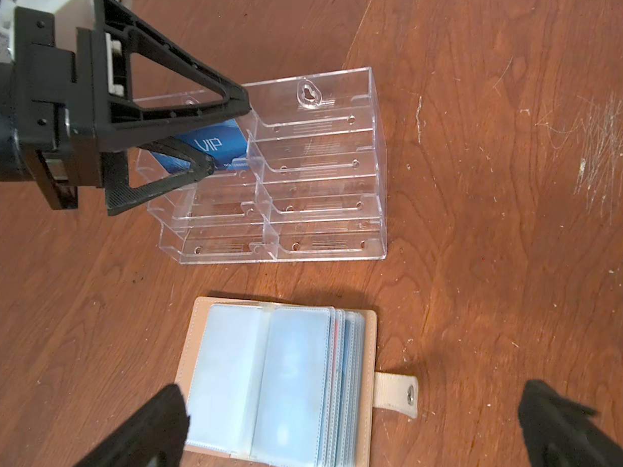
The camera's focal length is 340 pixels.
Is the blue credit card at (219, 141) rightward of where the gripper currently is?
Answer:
No
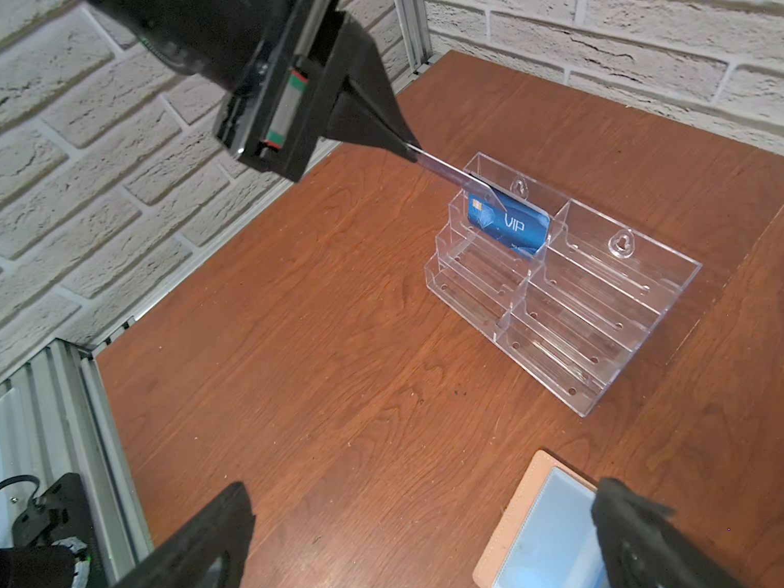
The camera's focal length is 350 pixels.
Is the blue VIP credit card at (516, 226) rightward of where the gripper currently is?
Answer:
Yes
